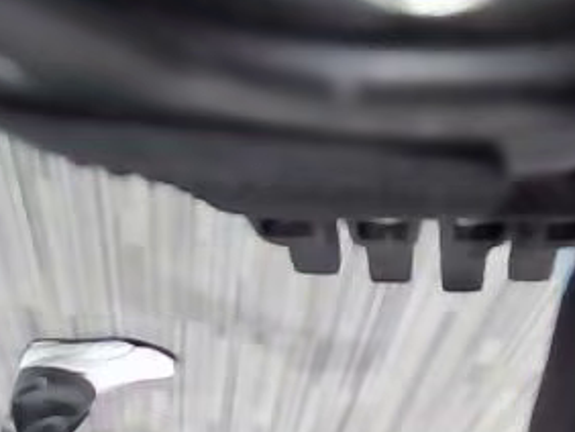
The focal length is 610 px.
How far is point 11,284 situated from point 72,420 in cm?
30.7

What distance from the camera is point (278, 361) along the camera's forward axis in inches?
42.98

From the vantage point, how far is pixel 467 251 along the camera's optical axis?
4.11 inches

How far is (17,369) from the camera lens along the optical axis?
3.982ft

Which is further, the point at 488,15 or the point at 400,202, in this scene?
the point at 400,202

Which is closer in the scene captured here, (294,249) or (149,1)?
(149,1)

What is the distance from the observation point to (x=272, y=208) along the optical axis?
0.071 m

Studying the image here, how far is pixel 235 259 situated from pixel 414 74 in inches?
35.53

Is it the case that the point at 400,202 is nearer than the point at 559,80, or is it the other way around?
the point at 559,80

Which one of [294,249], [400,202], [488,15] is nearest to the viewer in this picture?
[488,15]

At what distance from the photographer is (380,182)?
5.7cm

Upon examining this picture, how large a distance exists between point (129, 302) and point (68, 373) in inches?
8.79

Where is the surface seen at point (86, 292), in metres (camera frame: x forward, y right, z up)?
(1.039, -0.307, -0.125)

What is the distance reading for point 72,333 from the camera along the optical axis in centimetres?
111.4

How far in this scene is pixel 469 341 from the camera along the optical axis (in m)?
0.978

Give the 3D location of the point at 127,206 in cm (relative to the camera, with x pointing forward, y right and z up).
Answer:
(90.4, -20.9, 0.7)

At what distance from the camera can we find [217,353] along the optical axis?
110.3cm

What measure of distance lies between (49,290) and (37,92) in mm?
1063

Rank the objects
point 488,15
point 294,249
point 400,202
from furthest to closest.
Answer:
point 294,249, point 400,202, point 488,15

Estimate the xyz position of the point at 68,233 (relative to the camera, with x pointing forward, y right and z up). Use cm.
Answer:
(95.7, -30.1, -3.1)

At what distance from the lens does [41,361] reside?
1142 mm
